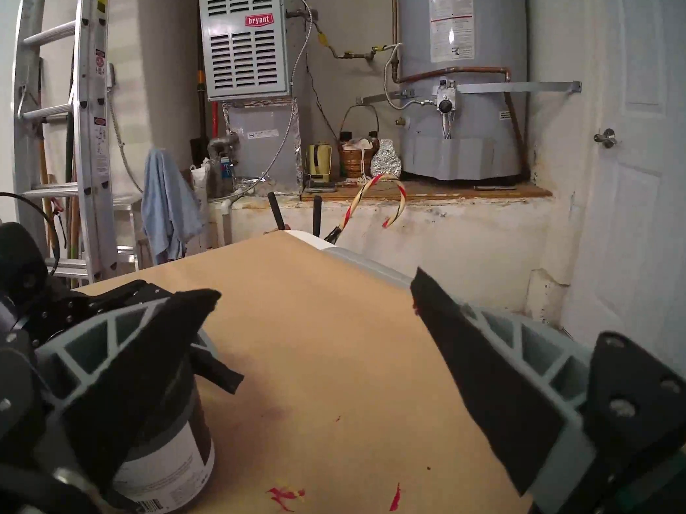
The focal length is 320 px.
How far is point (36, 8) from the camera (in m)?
1.057
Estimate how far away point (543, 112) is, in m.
1.350
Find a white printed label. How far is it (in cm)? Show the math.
Location: (269, 132)
Endpoints: (246, 135), (278, 132)
Size in pixels = √((278 − 246)² + (135 − 132)²) = 32 px
Real size ≈ 15.6 cm
Distance from the camera = focal length × real size ÷ size in pixels = 320 × 15.6 ÷ 32 = 156.0 cm
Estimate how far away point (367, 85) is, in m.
1.898
